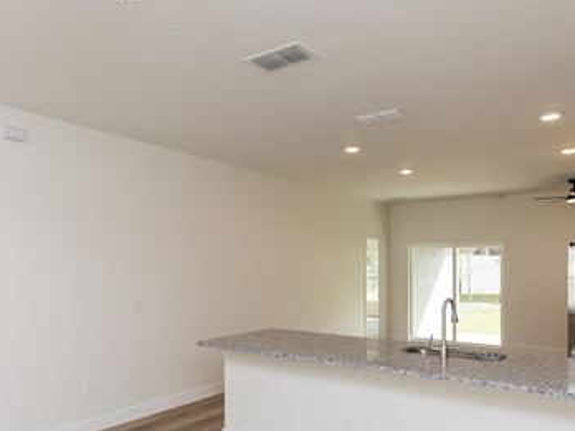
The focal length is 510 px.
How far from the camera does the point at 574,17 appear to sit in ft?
9.23

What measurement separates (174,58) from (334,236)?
5410mm

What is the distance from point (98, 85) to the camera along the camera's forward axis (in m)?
3.47

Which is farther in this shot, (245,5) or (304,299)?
(304,299)

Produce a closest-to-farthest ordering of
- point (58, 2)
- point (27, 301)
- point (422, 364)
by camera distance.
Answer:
point (58, 2) → point (422, 364) → point (27, 301)

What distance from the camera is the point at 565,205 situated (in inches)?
333

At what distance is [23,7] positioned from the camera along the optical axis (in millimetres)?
2449

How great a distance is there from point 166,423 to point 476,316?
21.2 ft

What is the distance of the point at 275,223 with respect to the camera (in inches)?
269

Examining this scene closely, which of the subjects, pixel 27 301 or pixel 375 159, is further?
pixel 375 159

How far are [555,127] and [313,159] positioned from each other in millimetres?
2304

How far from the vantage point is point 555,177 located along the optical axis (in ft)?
23.6

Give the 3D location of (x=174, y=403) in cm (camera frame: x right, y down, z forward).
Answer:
(-118, 196, 503)

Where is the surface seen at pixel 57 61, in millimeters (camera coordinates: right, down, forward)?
(-1405, -925, 3077)

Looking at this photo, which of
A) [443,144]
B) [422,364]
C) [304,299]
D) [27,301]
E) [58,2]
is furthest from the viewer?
[304,299]

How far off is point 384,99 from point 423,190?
15.1 feet

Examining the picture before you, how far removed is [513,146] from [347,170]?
1.88 metres

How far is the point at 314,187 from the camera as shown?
7708 millimetres

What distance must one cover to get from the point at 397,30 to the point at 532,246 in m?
6.84

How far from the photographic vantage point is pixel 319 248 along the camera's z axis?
25.6ft

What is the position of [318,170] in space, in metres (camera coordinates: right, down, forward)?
(0.35, -0.53, 6.54)

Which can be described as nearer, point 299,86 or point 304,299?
point 299,86

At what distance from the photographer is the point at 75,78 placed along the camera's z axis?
3.35m
